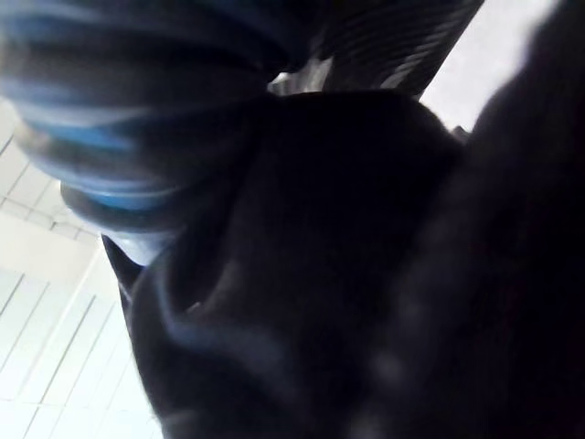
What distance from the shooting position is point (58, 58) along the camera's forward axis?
0.041 metres

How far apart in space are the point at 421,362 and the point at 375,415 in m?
0.026

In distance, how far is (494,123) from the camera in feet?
0.294

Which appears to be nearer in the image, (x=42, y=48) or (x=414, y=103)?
(x=42, y=48)

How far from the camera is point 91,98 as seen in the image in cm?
4.3

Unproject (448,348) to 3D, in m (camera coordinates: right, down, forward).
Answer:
(0.039, 0.029, 0.066)

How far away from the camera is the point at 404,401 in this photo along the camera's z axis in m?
0.064

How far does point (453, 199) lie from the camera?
0.222 feet

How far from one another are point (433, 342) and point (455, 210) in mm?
42

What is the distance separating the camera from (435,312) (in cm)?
4.9

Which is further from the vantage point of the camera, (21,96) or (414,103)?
(414,103)

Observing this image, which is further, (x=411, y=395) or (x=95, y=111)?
(x=411, y=395)

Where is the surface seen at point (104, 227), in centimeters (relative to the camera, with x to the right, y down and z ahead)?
(-4.1, 0.0, 6.2)

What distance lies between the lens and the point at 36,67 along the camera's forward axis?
0.041 metres

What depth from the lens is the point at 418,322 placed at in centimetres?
4.8

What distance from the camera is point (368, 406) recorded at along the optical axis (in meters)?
0.049

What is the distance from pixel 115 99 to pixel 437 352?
0.072 m

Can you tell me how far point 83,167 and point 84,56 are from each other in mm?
18

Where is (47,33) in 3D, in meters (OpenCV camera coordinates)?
(-0.034, -0.028, 0.039)

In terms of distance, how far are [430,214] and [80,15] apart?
6.7cm

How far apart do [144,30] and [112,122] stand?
0.015 m
